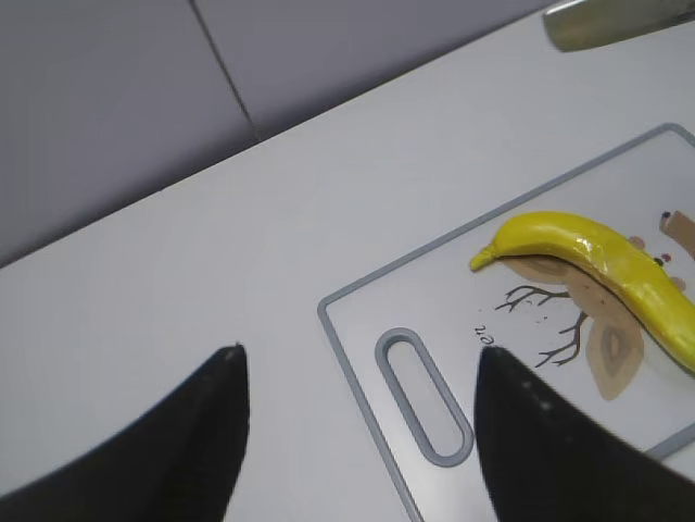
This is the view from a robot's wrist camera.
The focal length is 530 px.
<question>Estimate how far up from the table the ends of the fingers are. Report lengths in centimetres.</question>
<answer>30.5 cm</answer>
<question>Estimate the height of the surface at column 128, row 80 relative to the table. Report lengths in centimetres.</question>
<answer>12.8 cm</answer>
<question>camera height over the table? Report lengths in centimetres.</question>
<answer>42.1 cm</answer>
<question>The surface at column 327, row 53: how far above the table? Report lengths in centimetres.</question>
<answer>5.7 cm</answer>
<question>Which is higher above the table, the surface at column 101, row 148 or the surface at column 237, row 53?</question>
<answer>the surface at column 237, row 53</answer>
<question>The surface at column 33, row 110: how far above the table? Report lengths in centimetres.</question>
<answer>14.3 cm</answer>
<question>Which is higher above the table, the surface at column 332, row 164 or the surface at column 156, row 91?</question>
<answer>the surface at column 156, row 91</answer>
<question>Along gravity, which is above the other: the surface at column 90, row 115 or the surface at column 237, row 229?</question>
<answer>the surface at column 90, row 115</answer>
